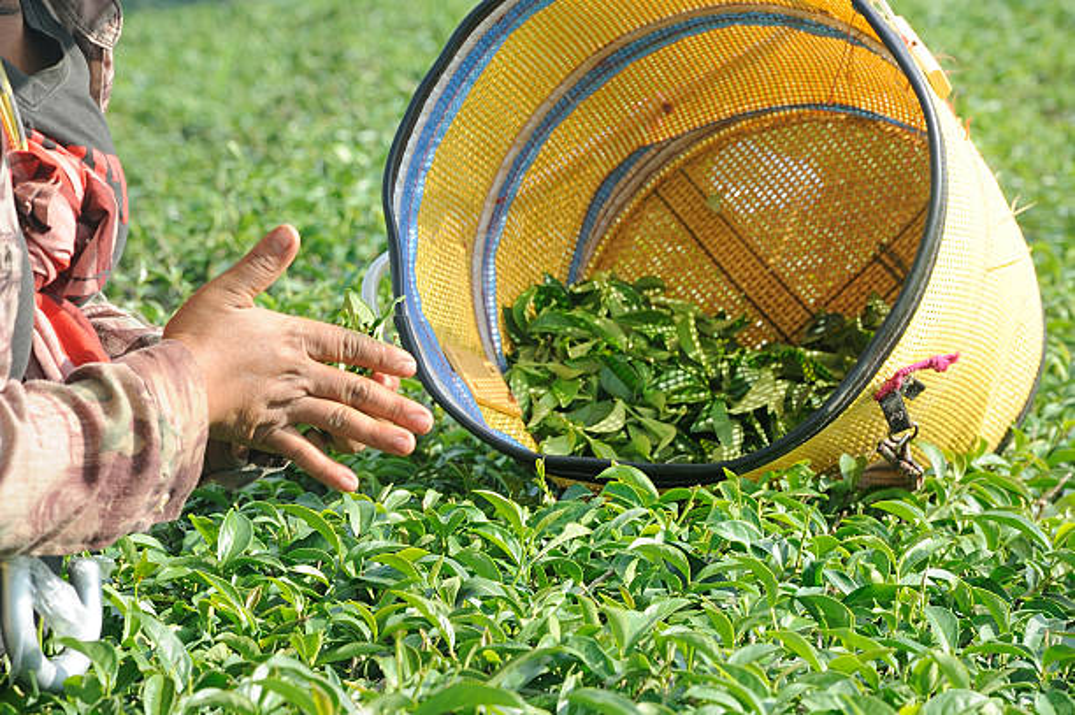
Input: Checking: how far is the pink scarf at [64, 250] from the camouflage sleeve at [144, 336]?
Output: 11 centimeters.
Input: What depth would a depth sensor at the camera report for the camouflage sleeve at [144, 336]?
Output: 125 centimeters.
